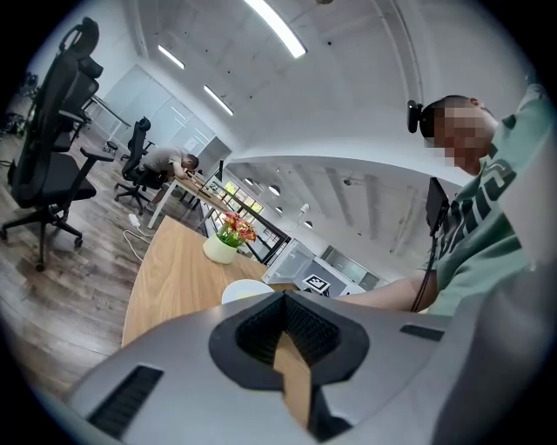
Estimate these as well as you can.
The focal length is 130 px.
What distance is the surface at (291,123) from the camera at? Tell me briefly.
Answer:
Looking through the camera, the surface at (291,123) is about 118.1 inches away.
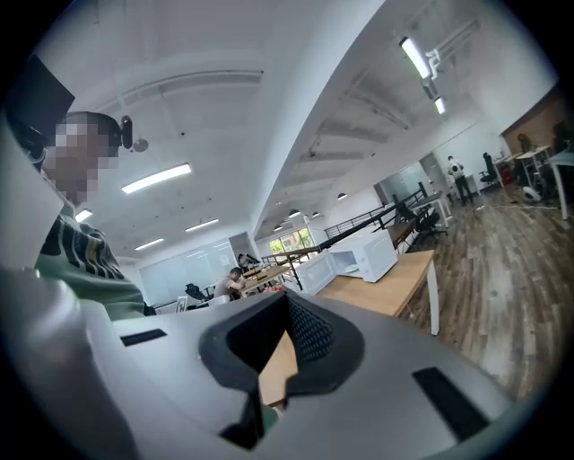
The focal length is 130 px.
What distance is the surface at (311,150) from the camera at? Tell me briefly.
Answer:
Looking through the camera, the surface at (311,150) is about 120.8 inches away.
